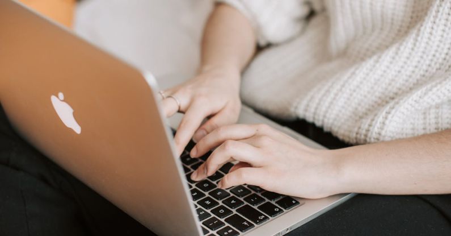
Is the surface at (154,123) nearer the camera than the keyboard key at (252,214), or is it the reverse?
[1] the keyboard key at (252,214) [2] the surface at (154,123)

[2]

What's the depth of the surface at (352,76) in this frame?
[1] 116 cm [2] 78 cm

[2]

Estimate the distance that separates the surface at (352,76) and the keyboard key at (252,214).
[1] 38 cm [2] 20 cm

[2]

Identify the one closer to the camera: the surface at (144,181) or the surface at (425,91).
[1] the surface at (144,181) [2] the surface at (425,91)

[1]

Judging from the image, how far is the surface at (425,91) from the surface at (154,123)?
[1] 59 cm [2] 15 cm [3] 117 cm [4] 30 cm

[4]

